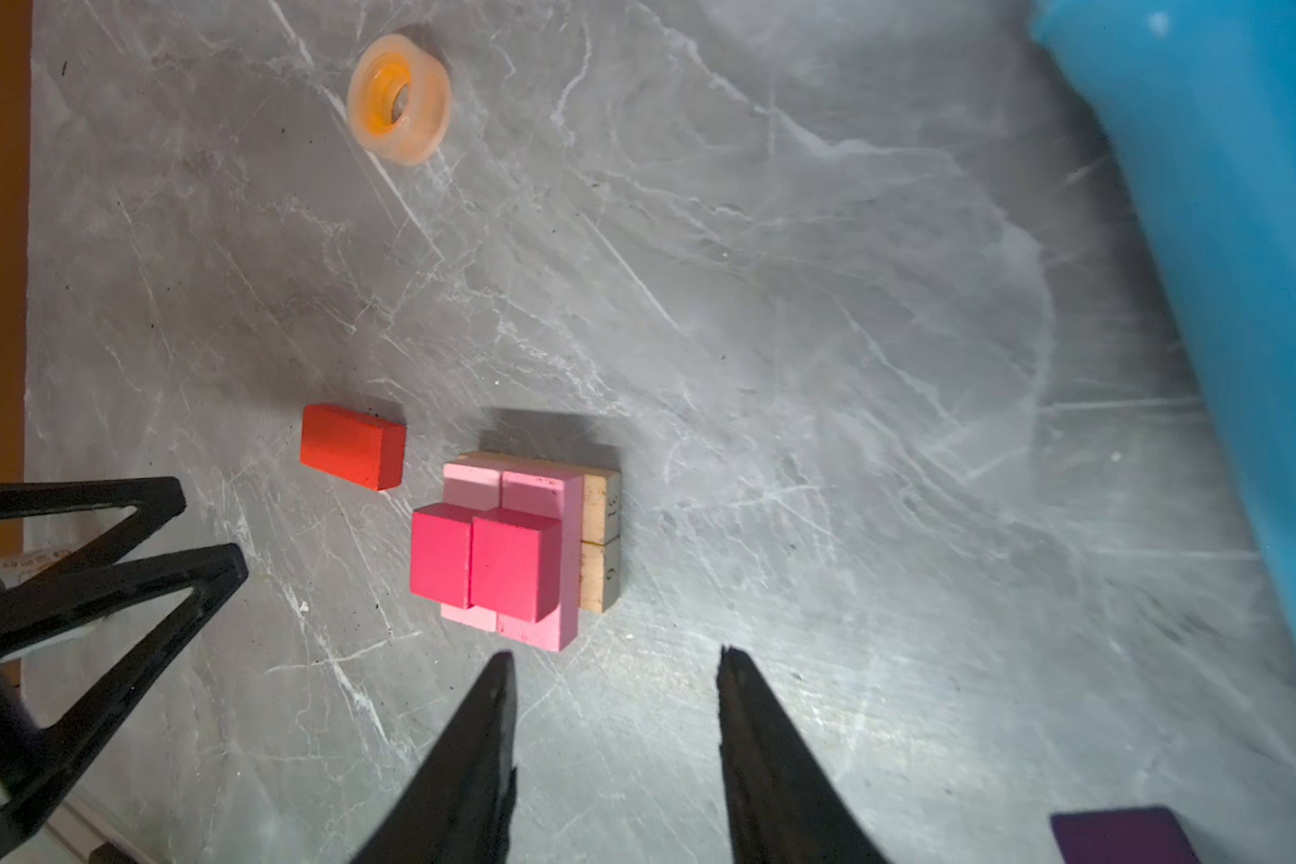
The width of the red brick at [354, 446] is 3.3 cm.
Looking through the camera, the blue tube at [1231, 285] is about 11.7 cm away.
